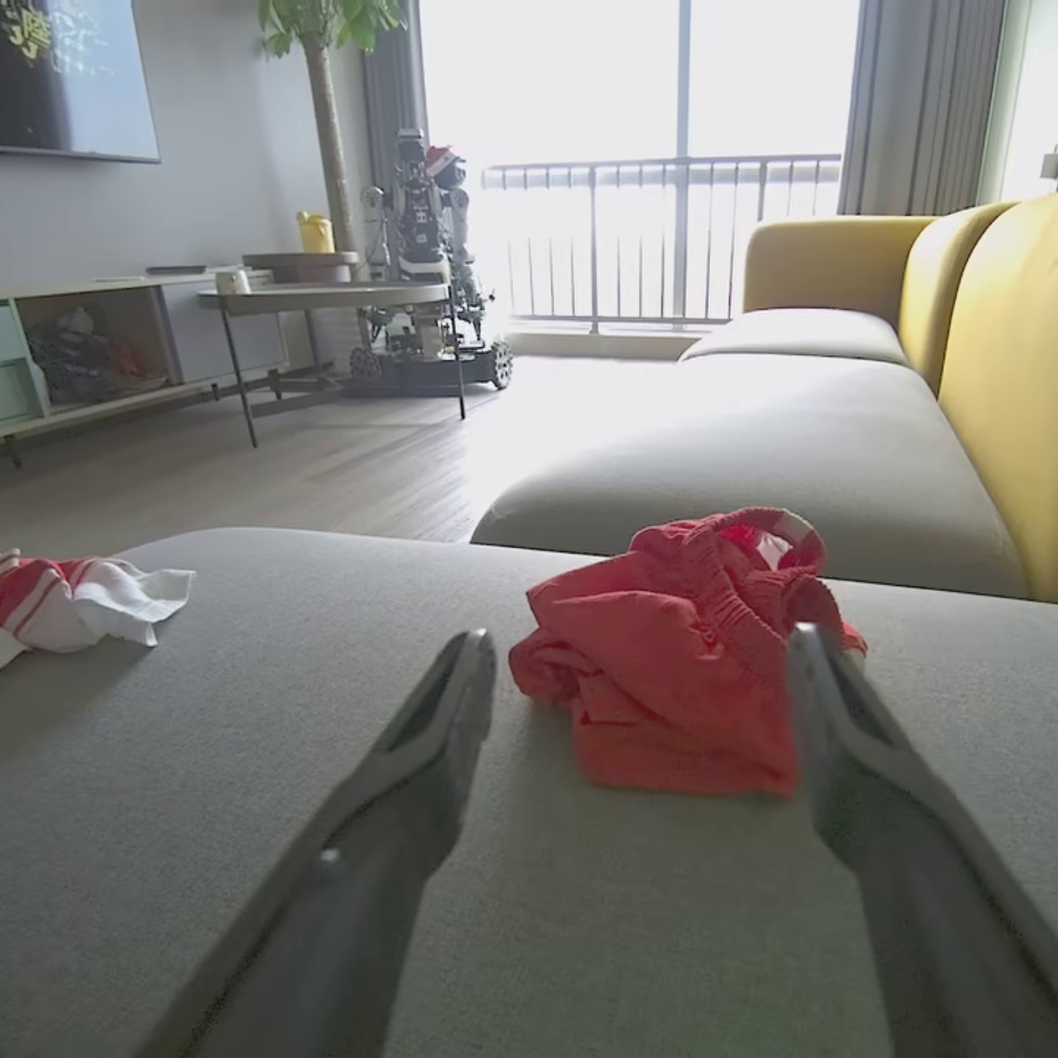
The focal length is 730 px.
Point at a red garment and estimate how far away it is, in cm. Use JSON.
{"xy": [650, 656], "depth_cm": 28.7}
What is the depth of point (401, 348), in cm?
290.8
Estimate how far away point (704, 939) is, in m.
0.240
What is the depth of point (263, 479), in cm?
190.2
